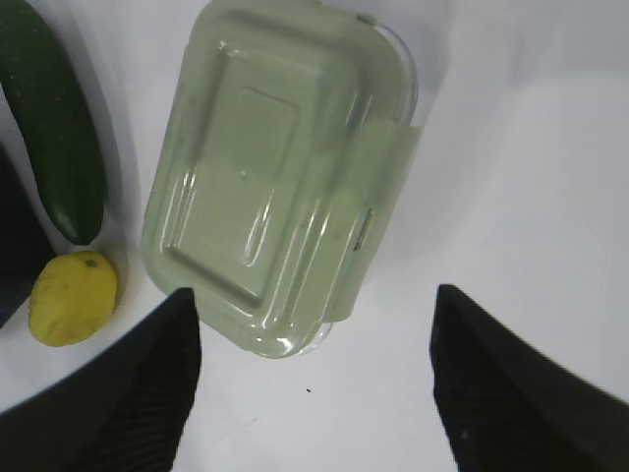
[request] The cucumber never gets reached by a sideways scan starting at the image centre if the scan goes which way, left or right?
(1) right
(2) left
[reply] 1
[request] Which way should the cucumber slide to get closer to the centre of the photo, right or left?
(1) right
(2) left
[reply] 1
